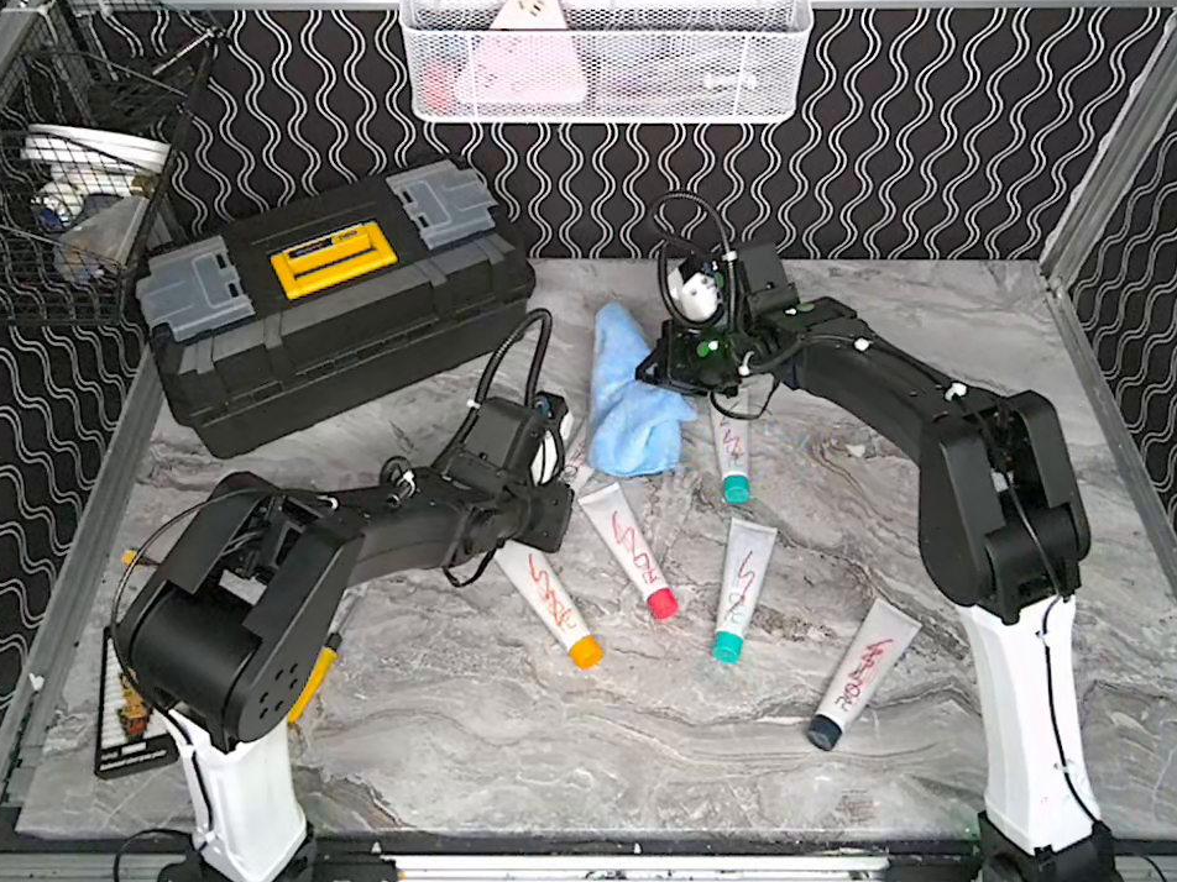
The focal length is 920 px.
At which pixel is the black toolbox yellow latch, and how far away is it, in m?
(336, 305), 0.963 m
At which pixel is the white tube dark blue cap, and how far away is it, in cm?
(890, 630), 91.2 cm
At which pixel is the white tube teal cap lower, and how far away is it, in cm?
(747, 552), 95.3 cm
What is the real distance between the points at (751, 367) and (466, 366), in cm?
42.9
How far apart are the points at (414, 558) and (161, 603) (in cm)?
18.6
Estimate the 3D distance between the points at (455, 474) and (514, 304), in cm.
31.1
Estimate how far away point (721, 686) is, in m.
0.88
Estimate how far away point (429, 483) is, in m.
0.71
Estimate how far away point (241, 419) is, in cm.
96.5
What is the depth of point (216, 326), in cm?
93.6
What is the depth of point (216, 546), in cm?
51.9
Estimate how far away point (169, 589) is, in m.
0.52
